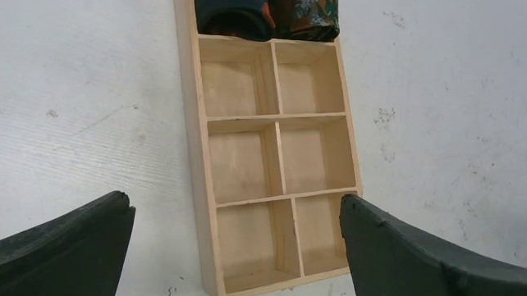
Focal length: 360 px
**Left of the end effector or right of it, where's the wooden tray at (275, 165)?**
right

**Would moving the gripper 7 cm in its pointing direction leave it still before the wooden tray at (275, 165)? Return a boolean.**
true

